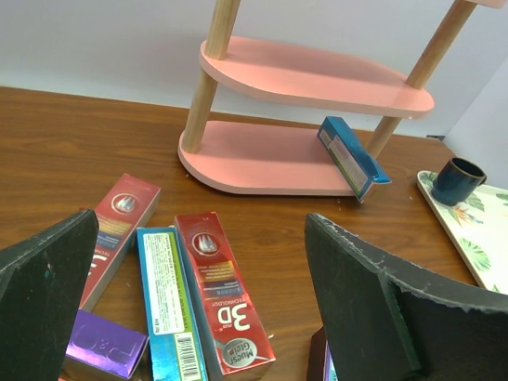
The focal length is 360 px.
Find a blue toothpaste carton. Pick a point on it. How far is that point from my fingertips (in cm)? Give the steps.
Where the fingertips would meet: pixel (199, 221), depth ≈ 14.8 cm
Blue toothpaste carton: pixel (175, 348), depth ≈ 33.6 cm
Ahead = object depth − fingertip depth = 33.6 − 14.8 = 18.8 cm
Right of the fingertips ≈ -3.3 cm
Down from the fingertips ≈ 15.0 cm
Total distance = √(ahead² + right² + down²) = √(18.8² + (-3.3)² + 15.0²) = 24.3 cm
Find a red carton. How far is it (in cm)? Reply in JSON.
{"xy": [237, 348], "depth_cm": 34.9}
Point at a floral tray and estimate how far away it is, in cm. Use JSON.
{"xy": [476, 223], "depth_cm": 68.1}
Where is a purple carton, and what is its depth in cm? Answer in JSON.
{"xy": [105, 350], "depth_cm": 30.9}
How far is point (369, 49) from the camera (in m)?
0.774
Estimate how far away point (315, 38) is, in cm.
73.4
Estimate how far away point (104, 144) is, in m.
0.596
